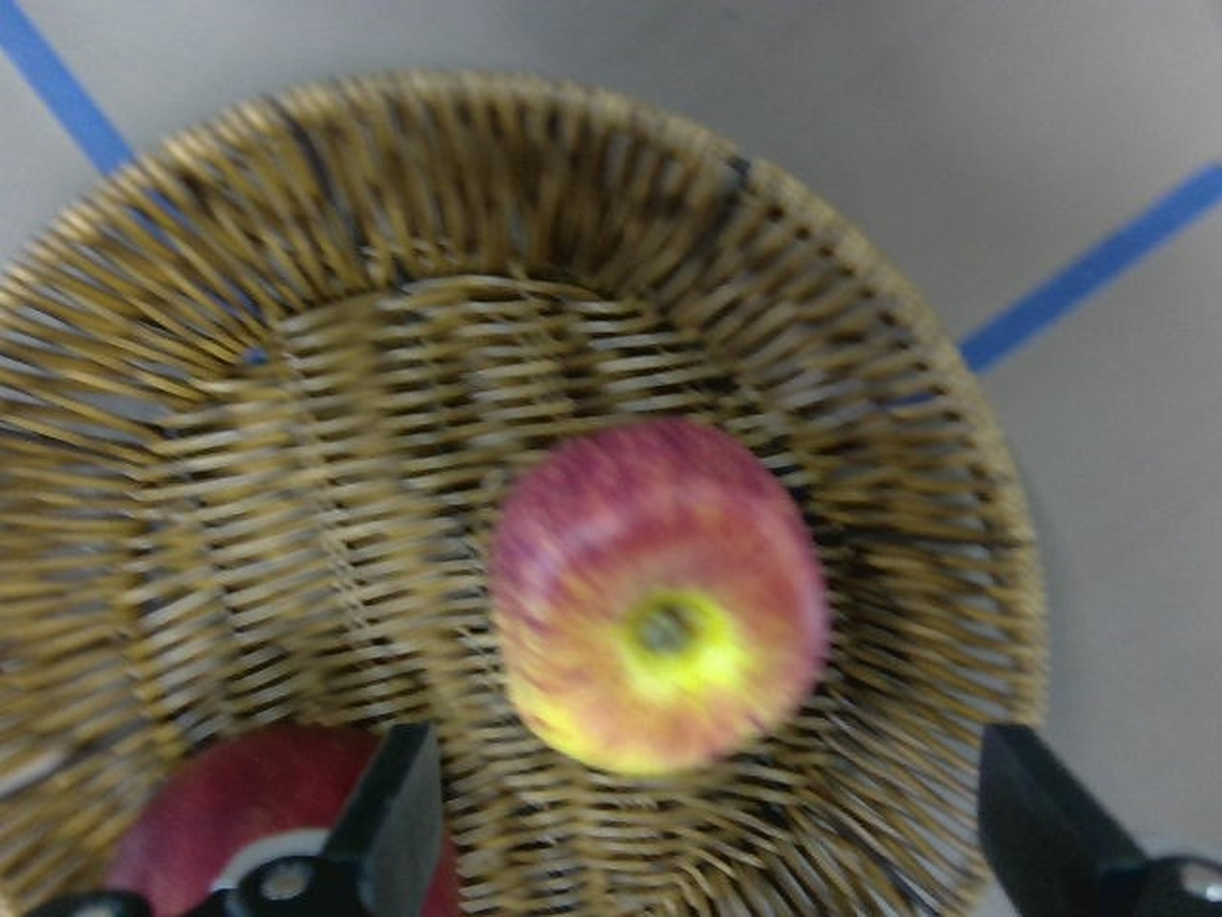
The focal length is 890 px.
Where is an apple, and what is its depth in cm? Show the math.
Location: (663, 619)
Edges: (614, 429), (698, 764)
Span in pixels = sqrt((698 - 614)^2 + (764 - 429)^2) = 345 px
True span: about 6.6 cm
Distance from the camera = focal length * true span / span in pixels = 890 * 6.6 / 345 = 17.0 cm
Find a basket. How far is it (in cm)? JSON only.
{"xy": [294, 344], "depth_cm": 21.4}
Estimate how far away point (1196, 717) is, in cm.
25.0
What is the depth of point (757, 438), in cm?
22.3
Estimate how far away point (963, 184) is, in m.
0.219
